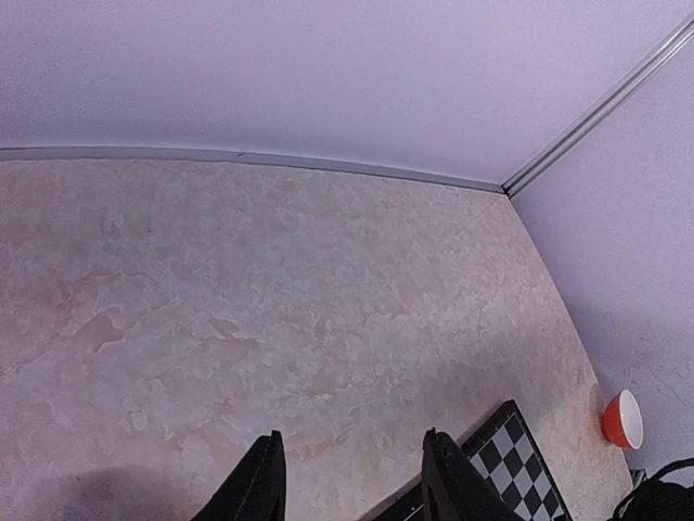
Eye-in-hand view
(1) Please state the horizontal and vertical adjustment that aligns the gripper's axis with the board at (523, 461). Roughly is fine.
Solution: right by 9 inches, down by 12 inches
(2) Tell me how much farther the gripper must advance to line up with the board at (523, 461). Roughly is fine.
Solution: ~7 inches
